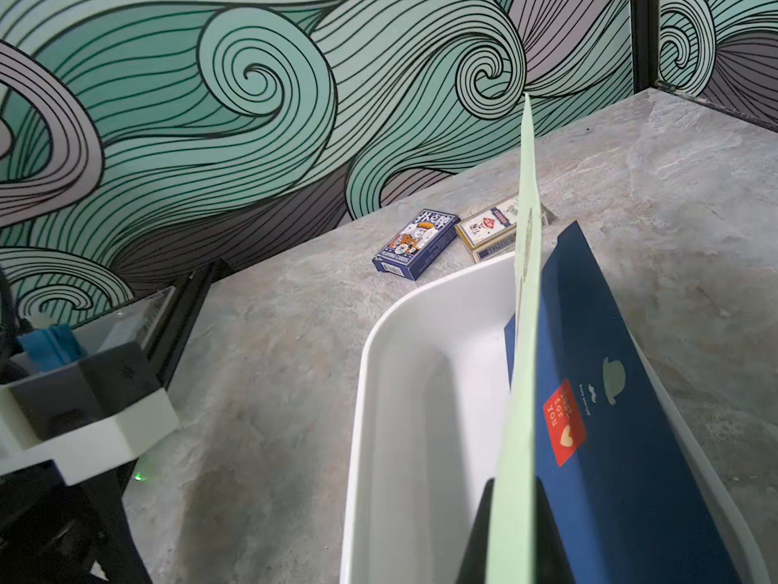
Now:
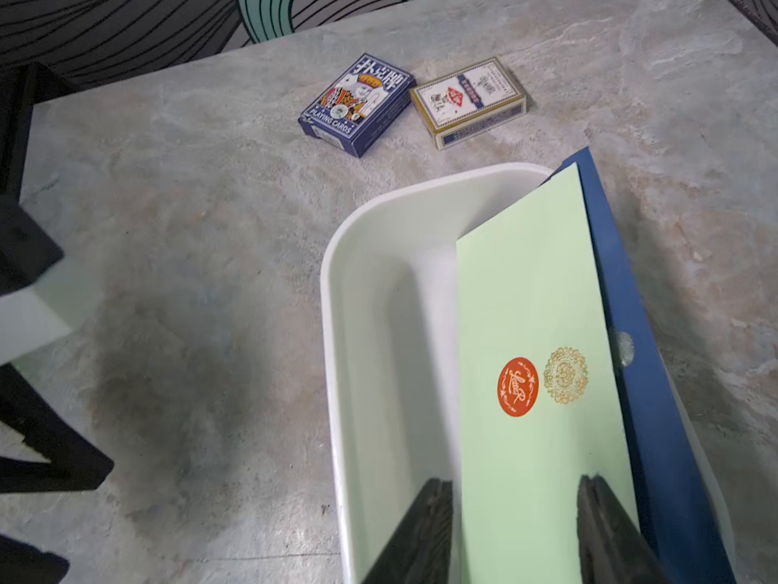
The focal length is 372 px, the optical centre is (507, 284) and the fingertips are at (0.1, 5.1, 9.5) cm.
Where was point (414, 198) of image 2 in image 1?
[440, 290]
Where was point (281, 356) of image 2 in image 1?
[335, 443]
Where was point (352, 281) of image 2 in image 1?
[389, 367]
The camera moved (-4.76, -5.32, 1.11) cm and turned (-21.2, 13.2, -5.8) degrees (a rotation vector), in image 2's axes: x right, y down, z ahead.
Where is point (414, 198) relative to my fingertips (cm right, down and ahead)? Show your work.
Same point in image 1: (440, 290)
Lens distortion: small, but non-square pixels can throw off triangulation
Depth by eye ~ 23.6 cm
Right of the camera ~ -5.9 cm
Down from the camera ~ -5.1 cm
Offset = (right, down, depth) - fingertips = (-5.9, -5.1, 23.6) - (0.1, 5.1, 9.5) = (-6.0, -10.2, 14.1) cm
Between the fingers? no
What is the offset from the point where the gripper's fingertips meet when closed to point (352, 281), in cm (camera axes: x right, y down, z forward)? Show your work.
Same point in image 1: (389, 367)
Lens distortion: small, but non-square pixels can throw off triangulation
Depth by eye ~ 23.1 cm
Right of the camera = (x - centre x) * depth / focal length = (352 - 507) * 23.1 / 372 = -9.6 cm
Down from the camera = (y - centre y) * depth / focal length = (281 - 284) * 23.1 / 372 = -0.2 cm
Offset = (right, down, depth) - fingertips = (-9.6, -0.2, 23.1) - (0.1, 5.1, 9.5) = (-9.7, -5.3, 13.6) cm
Between the fingers? no
